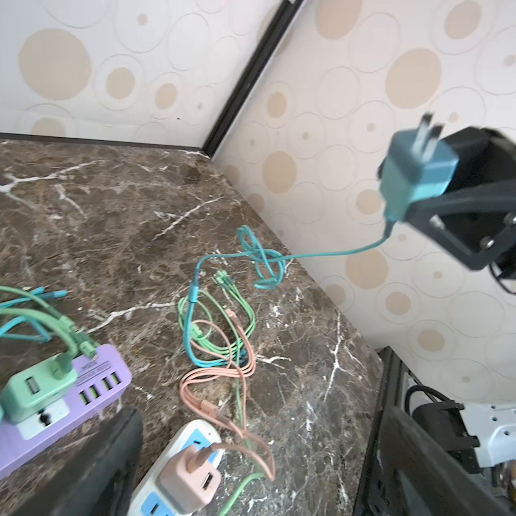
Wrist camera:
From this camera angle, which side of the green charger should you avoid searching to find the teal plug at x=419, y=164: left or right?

Left.

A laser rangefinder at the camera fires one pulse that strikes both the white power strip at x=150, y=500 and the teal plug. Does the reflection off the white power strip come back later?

Yes.

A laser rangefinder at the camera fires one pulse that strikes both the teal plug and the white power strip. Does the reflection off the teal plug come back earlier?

Yes.

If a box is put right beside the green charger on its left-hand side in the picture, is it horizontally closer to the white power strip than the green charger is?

No.

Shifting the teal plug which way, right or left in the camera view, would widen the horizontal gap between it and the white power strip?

Right.

